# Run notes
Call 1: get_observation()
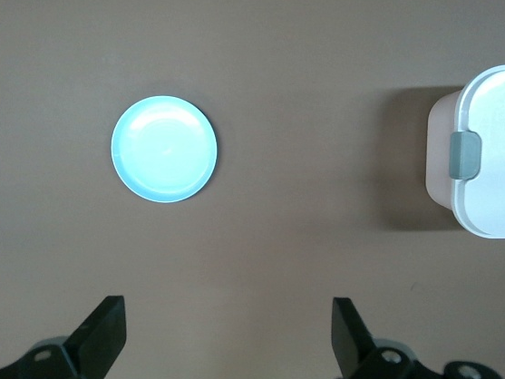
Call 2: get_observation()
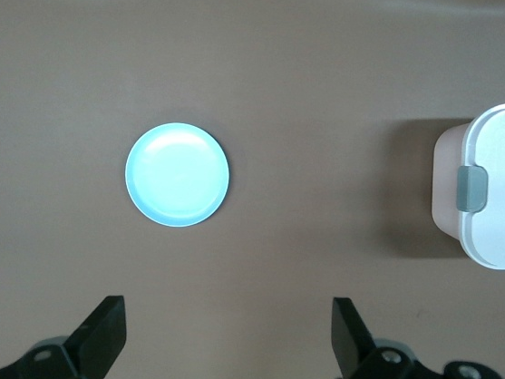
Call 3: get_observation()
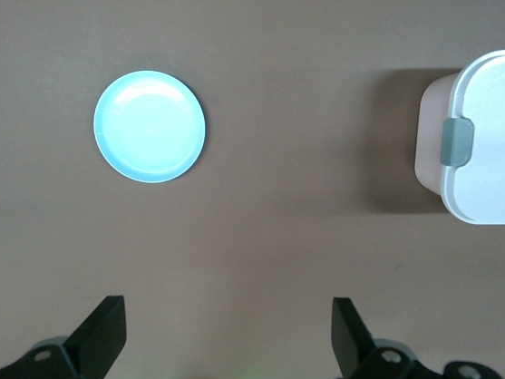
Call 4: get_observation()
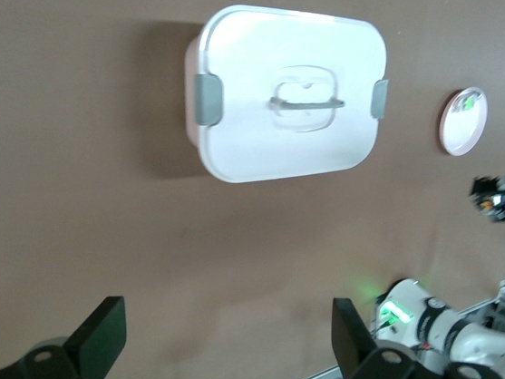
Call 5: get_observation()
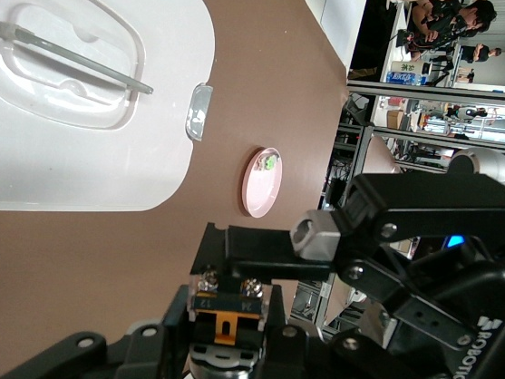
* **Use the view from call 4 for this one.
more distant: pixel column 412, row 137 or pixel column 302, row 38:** pixel column 412, row 137
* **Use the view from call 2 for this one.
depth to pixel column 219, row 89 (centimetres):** 62
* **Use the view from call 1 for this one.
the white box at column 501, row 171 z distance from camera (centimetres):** 48
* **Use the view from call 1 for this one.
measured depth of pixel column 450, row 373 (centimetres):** 10
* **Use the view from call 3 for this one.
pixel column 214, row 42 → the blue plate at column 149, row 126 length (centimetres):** 18
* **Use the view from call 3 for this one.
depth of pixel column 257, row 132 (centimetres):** 61
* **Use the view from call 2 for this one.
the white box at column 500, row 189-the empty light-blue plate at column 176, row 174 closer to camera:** white box
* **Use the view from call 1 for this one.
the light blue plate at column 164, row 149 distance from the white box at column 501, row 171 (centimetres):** 52
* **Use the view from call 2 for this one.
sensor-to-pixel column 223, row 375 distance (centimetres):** 68
